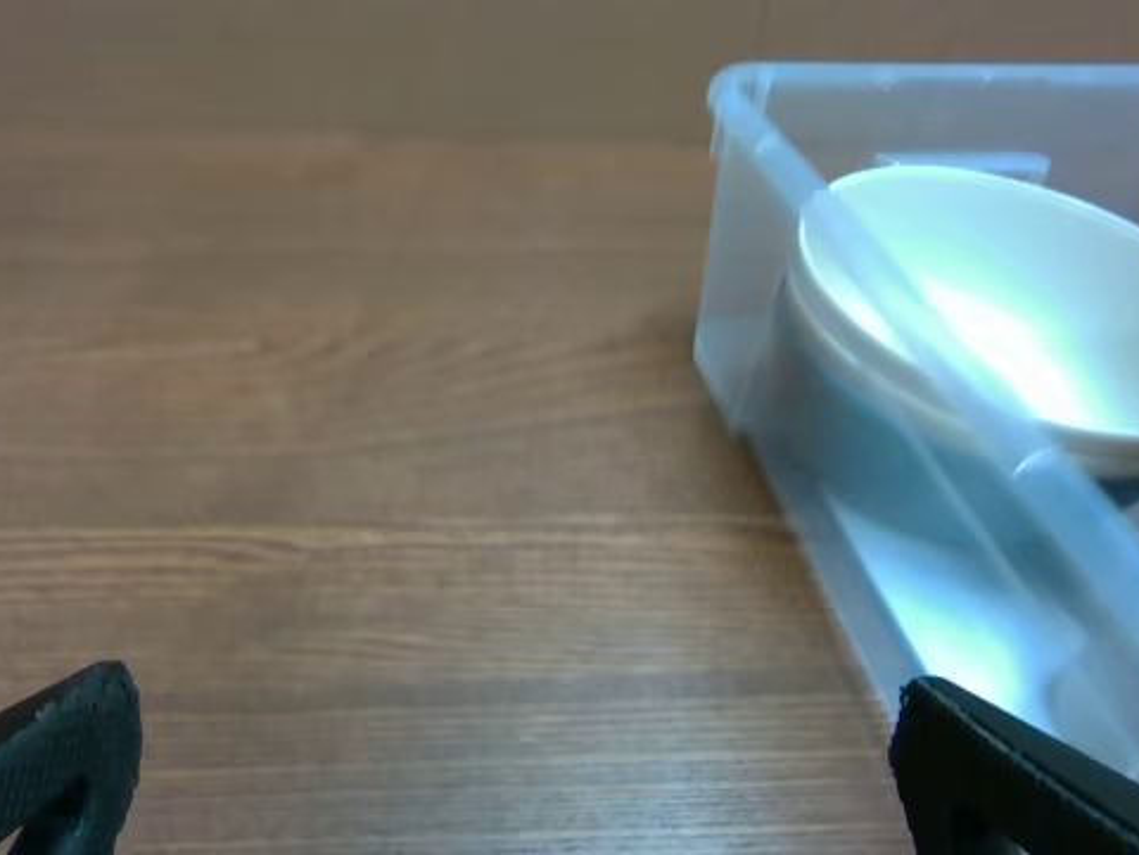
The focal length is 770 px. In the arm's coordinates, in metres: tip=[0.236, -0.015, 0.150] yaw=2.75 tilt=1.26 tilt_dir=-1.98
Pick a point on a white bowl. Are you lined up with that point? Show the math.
White bowl: at (1114, 331)
Spot straight below the gripper: below the picture
Offset right in the picture ≈ 0.262 m
Offset up in the picture ≈ 0.226 m
Picture right, in the arm's axes = (cos(yaw), sin(yaw)) = (cos(2.75), sin(2.75)) = (-0.924, 0.382)
Picture up, in the arm's axes = (-sin(yaw), cos(yaw)) = (-0.382, -0.924)
Move = offset right × picture right + offset up × picture up = 0.262 × (-0.924, 0.382) + 0.226 × (-0.382, -0.924) = (-0.328, -0.109) m
Target = tip + move = (0.236, -0.015) + (-0.328, -0.109) = (-0.092, -0.124) m
Distance to move = √((-0.328)² + (-0.109)²) = 0.346 m
Lined up (within 0.02 m)? 0.346 ≥ 0.02, so no
